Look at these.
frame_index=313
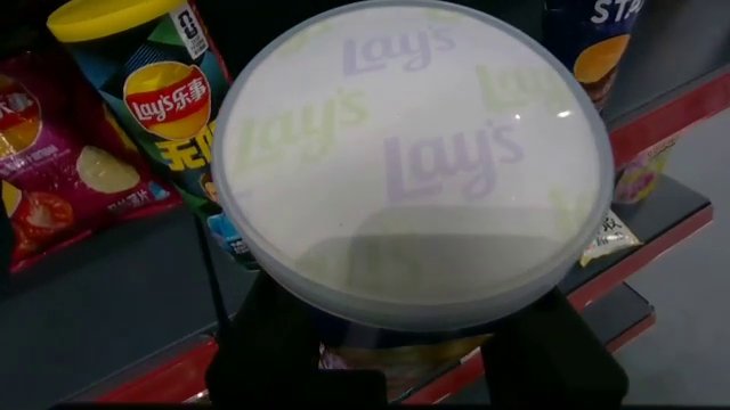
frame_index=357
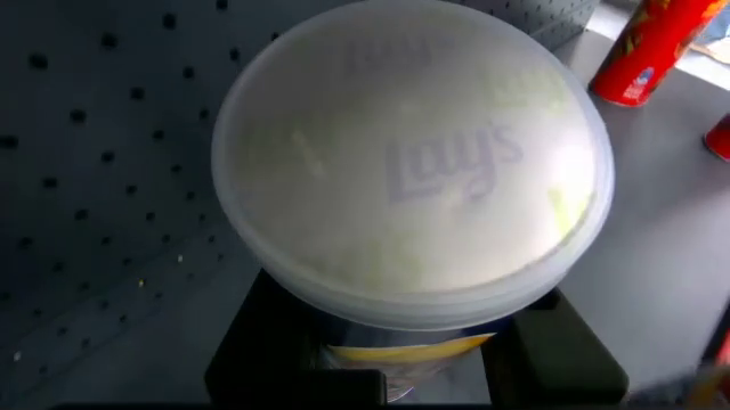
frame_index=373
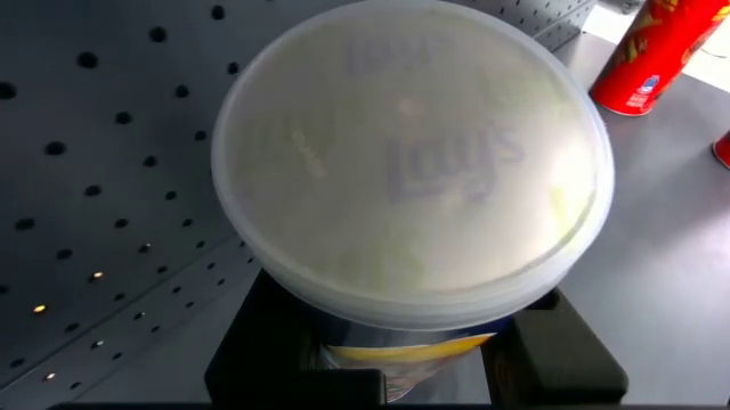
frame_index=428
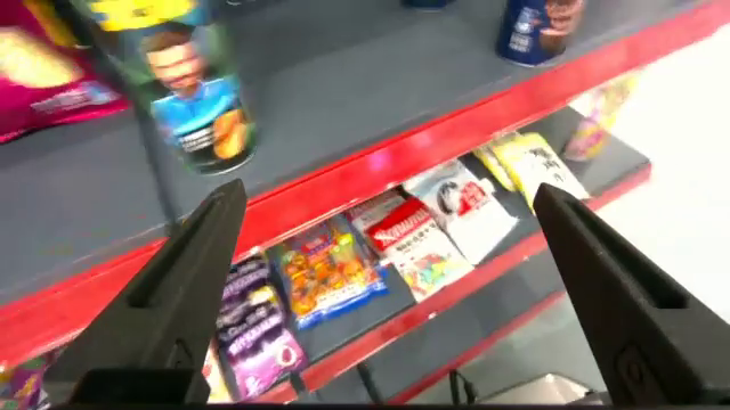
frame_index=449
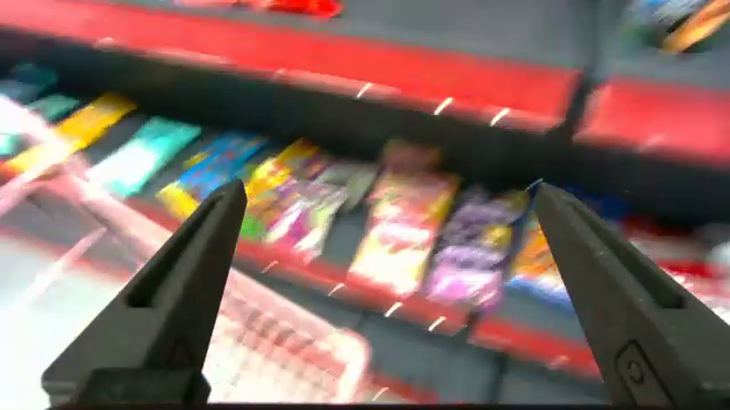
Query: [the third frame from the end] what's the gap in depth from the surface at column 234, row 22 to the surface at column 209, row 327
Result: 8.9 cm
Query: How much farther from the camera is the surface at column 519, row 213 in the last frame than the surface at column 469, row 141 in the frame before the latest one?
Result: 34.2 cm
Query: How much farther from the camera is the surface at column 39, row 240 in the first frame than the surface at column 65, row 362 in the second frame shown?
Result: 10.8 cm
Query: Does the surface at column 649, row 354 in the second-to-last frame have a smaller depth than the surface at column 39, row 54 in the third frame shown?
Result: Yes
